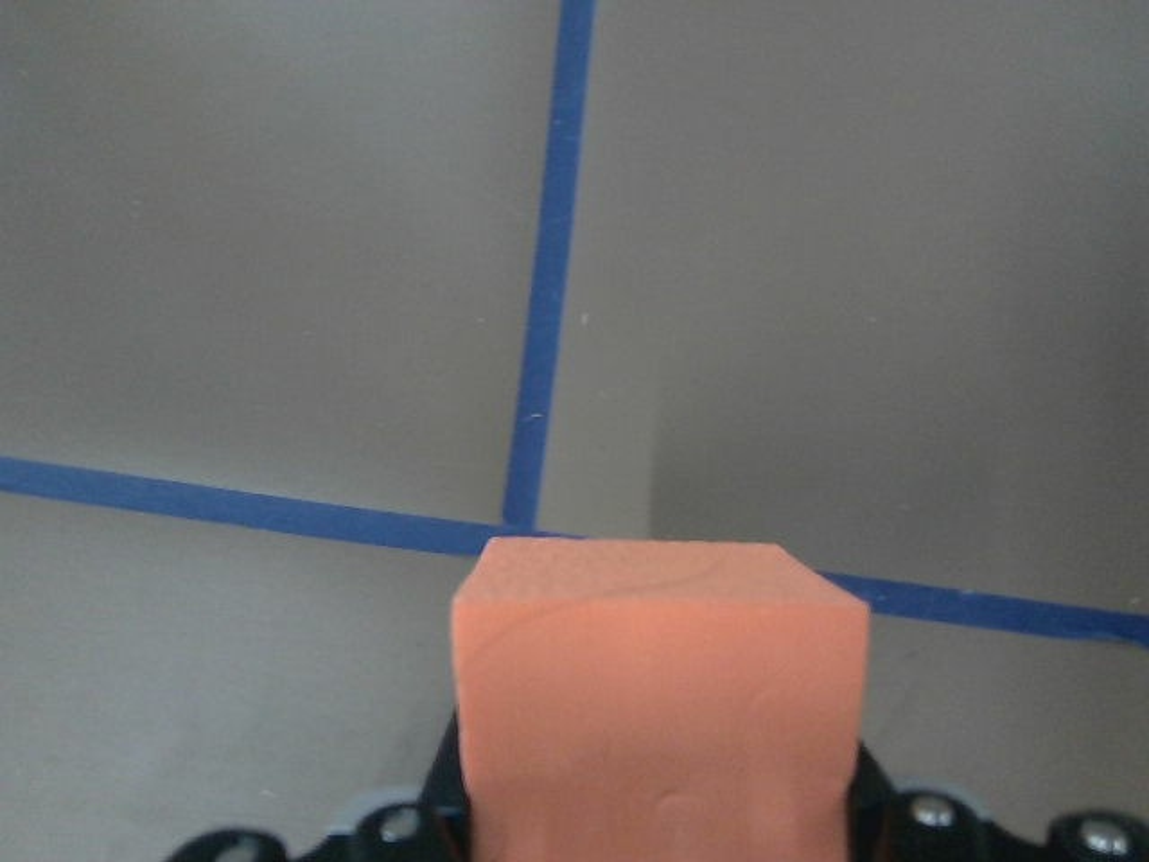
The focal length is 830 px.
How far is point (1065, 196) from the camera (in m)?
0.24
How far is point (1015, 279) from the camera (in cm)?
23.9
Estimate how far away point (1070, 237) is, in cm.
23.9
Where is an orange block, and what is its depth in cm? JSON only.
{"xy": [659, 692], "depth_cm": 11.4}
